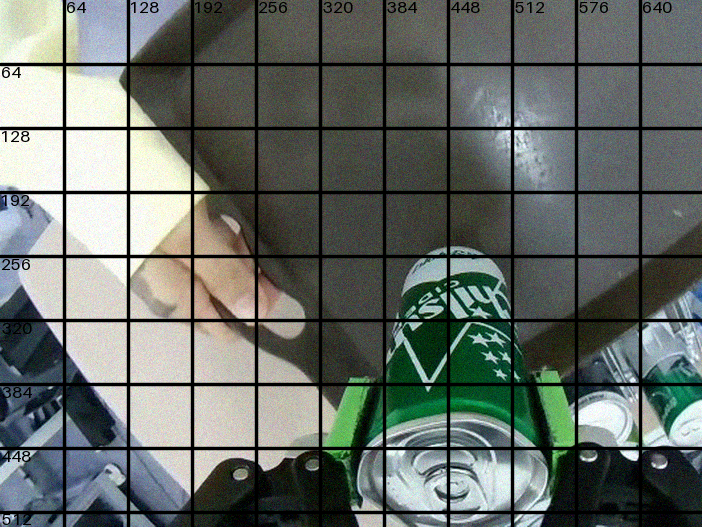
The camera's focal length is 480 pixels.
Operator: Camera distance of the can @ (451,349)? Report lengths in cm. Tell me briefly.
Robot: The depth is 13.1 centimetres.
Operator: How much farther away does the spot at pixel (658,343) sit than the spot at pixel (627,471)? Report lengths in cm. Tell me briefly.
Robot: It's 26.9 centimetres farther away.
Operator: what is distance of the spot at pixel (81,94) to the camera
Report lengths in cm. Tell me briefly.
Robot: It's about 20.0 centimetres away.
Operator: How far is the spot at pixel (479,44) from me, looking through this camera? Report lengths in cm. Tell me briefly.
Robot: It's roughly 23.6 centimetres from the lens.
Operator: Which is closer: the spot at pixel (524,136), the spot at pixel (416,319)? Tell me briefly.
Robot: The spot at pixel (416,319) is in front.
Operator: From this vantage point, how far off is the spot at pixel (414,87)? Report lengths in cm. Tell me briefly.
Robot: The spot at pixel (414,87) sits about 25.0 centimetres away.
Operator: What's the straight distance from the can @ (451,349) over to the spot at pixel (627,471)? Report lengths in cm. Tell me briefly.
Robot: Looks like 5.9 centimetres.
